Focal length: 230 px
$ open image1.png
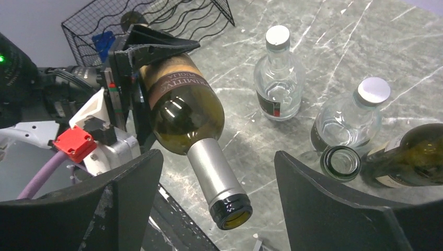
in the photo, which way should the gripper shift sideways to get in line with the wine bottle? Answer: Right.
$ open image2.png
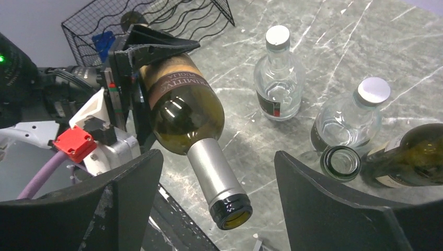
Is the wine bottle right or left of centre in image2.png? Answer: Right.
